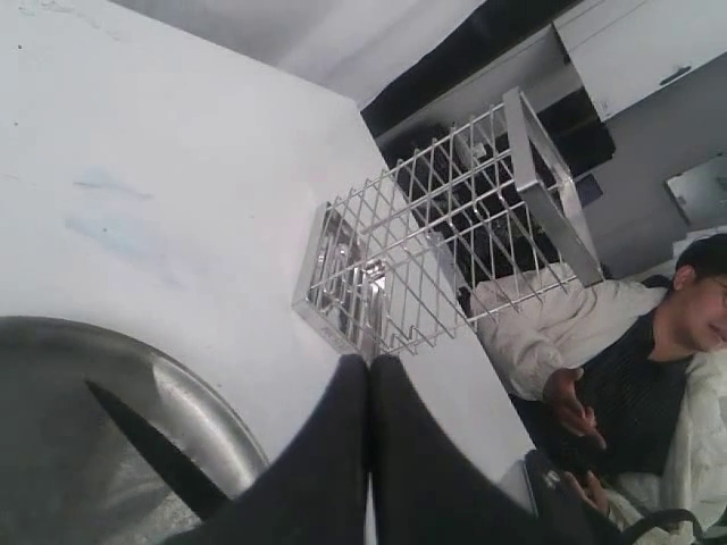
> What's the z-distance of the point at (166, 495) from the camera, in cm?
Around 27 cm.
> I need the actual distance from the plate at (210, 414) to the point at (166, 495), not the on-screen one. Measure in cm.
Just about 5 cm.
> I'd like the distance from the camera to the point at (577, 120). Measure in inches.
Approximately 85 in.
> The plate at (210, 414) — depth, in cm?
Roughly 31 cm from the viewpoint.
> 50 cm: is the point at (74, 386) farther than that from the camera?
No.
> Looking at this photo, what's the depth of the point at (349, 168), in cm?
Around 71 cm.
